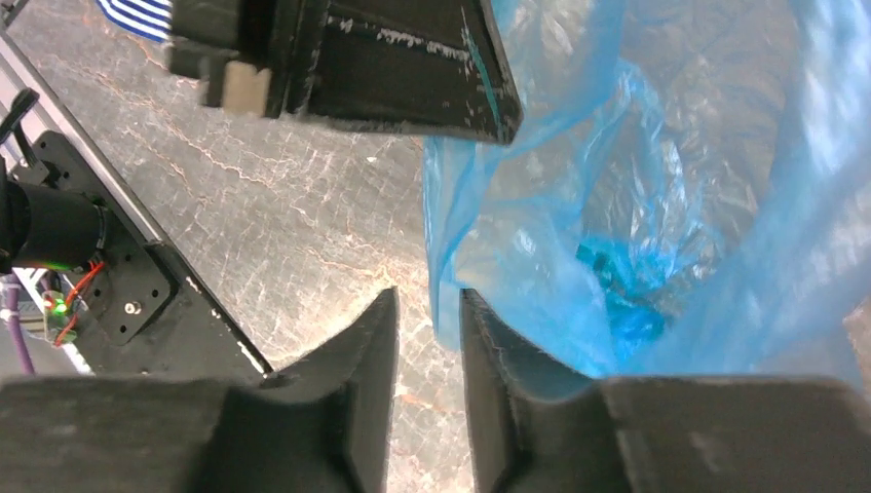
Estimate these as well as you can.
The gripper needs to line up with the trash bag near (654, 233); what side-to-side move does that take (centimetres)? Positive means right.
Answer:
14
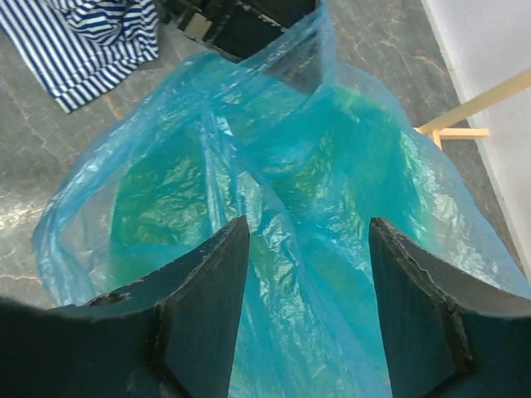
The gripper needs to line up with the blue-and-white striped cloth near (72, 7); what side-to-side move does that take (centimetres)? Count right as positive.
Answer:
-26
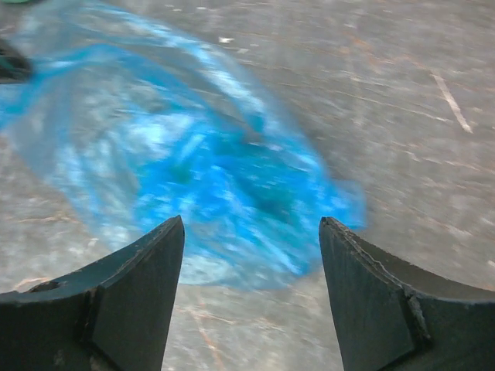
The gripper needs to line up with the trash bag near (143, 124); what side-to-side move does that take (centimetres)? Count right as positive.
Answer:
-9
